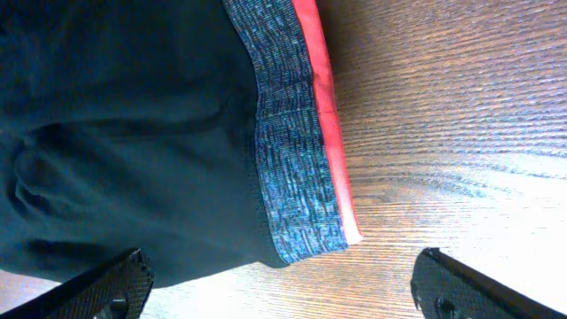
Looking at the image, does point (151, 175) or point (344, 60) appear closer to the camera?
point (344, 60)

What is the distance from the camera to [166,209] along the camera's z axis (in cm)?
17.7

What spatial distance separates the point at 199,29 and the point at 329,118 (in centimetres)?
8.6

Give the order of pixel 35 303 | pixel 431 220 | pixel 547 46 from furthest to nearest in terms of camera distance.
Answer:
pixel 431 220
pixel 547 46
pixel 35 303

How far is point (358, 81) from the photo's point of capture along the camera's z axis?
15.1 centimetres

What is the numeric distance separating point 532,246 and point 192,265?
195 mm

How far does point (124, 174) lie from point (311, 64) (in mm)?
138

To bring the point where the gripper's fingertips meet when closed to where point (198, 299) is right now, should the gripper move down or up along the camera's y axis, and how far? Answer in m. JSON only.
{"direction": "down", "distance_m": 0.086}

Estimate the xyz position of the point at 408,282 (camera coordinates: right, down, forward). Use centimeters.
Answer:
(7.6, 7.4, 17.0)

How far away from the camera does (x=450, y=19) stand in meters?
0.129

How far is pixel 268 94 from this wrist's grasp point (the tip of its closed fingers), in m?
0.072

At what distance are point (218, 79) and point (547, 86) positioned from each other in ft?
0.493

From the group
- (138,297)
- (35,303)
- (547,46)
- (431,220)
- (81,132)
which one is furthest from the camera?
(81,132)

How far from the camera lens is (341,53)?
15.0 cm

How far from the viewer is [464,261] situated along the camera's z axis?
0.155m

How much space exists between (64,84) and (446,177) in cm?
24.0

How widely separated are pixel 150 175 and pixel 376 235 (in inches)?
5.53

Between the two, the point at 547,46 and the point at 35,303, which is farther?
the point at 547,46

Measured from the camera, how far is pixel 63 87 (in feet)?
0.621

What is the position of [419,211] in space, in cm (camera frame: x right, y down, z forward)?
(7.6, 2.9, 15.7)

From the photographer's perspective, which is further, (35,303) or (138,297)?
(138,297)

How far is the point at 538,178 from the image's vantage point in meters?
0.133

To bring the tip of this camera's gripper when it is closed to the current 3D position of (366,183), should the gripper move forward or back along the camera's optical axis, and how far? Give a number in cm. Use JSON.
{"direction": "forward", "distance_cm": 6.9}

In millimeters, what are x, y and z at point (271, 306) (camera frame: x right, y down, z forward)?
(-7, 111, 216)

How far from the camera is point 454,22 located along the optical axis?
0.129m

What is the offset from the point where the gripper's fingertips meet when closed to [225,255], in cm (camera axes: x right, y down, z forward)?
(-3.5, 2.7, 8.8)

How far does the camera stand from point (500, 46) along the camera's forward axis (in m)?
0.125
